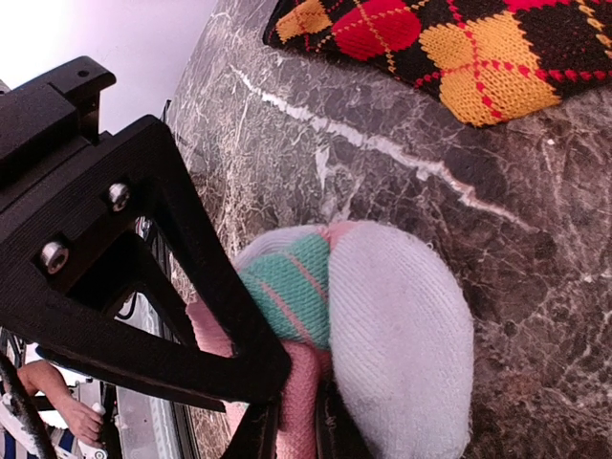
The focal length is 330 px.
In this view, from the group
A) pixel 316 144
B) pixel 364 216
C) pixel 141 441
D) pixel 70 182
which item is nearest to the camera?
pixel 70 182

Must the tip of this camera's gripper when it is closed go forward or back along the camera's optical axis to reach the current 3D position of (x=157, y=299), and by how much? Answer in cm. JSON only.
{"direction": "forward", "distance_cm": 2.4}

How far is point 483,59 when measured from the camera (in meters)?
0.060

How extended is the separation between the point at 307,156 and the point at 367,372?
0.092 m

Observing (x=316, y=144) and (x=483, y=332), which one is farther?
(x=316, y=144)

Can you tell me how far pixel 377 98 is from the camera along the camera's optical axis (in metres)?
0.105

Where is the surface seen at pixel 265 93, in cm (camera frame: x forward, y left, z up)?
(17.7, 1.8, 7.9)

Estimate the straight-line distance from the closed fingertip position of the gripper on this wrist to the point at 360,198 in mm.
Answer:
67

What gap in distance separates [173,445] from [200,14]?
2.028 feet

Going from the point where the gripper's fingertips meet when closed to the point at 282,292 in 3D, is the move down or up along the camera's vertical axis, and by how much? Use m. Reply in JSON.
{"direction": "up", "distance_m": 0.036}

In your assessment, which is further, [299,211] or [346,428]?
[299,211]

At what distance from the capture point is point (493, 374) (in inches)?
2.41

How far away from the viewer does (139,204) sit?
8.1 cm

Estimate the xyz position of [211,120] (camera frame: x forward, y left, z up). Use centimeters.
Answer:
(25.2, 7.0, 9.0)

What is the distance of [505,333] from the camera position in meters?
0.061

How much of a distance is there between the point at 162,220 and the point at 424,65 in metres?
0.085

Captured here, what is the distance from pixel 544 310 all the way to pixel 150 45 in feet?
2.099

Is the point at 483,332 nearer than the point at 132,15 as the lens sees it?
Yes

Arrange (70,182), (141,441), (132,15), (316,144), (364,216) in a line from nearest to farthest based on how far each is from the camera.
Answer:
(70,182), (364,216), (316,144), (141,441), (132,15)

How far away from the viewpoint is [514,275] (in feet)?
0.203

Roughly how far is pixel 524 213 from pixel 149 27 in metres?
0.614

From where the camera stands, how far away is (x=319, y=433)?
65 millimetres

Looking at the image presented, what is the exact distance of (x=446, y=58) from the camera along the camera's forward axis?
0.074 metres

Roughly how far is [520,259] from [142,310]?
40.5cm

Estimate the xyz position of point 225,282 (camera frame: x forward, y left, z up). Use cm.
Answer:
(8.0, 1.8, -1.3)

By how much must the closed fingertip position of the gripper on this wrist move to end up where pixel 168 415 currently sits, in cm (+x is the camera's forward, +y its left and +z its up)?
(15.9, 11.9, -11.9)

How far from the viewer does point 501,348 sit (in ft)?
0.201
